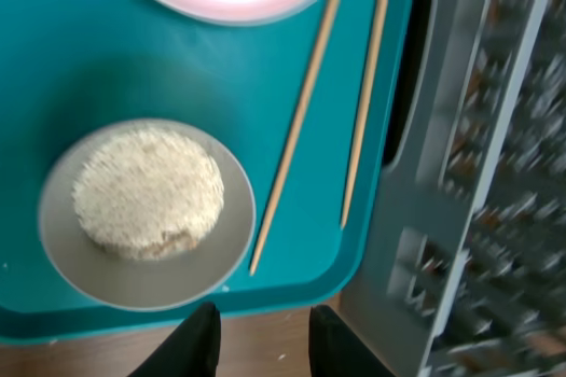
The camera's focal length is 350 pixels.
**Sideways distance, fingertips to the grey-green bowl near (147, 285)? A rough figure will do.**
Estimate: 8 cm left.

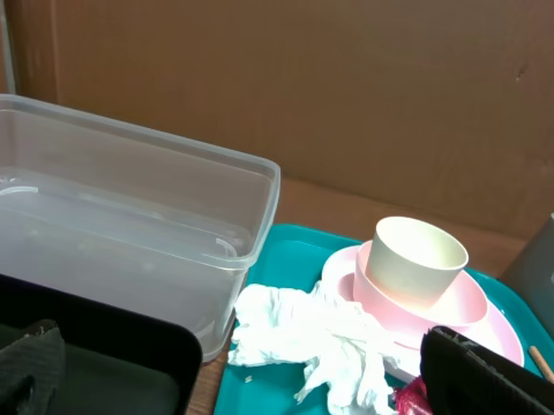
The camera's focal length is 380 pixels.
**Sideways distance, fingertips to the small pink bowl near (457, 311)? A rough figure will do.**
Estimate: 18 cm right.

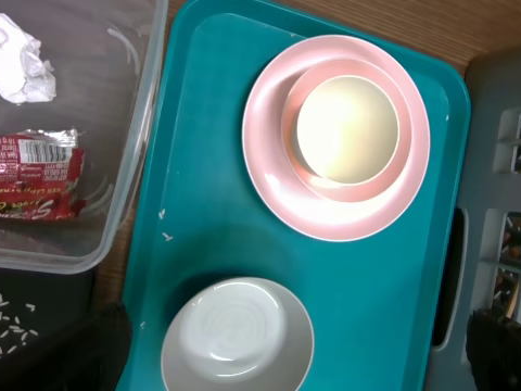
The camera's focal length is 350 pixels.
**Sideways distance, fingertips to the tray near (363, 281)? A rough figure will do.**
Estimate: 6 cm right.

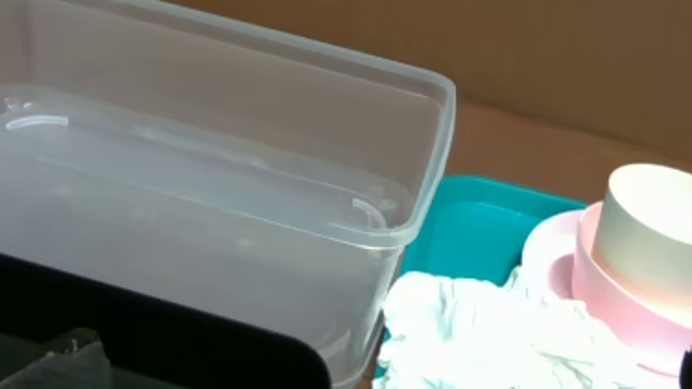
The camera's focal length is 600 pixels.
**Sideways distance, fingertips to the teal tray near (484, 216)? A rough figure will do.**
Estimate: 6 cm right.

